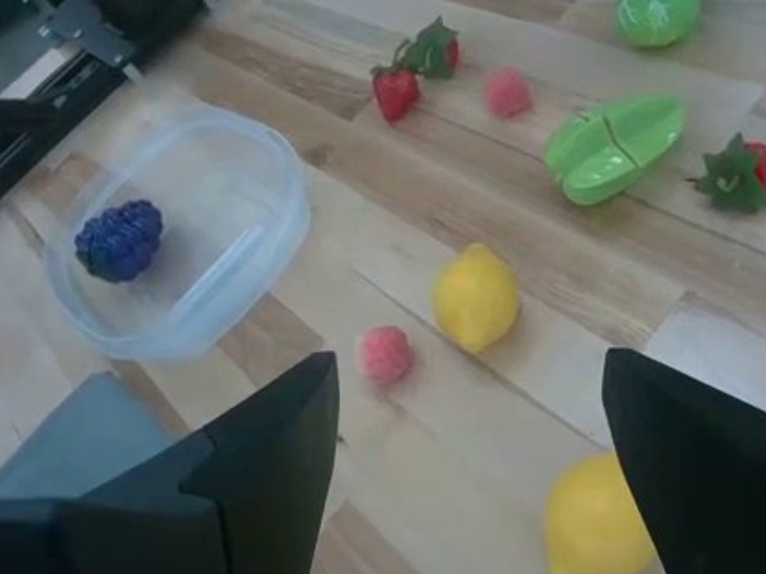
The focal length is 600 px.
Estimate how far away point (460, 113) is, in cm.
40.5
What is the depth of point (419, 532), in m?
0.277
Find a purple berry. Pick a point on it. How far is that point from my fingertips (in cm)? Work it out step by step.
Where the fingertips would meet: pixel (475, 371), depth ≈ 10.9 cm
Purple berry: pixel (120, 240), depth ≈ 40.0 cm
Forward = object depth − fingertip depth = 40.0 − 10.9 = 29.1 cm
Right of the fingertips ≈ -20.8 cm
Down from the fingertips ≈ -3.7 cm
Straight-line distance = √(forward² + right² + down²) = √(29.1² + (-20.8)² + (-3.7)²) = 36.0 cm
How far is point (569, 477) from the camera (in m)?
0.239
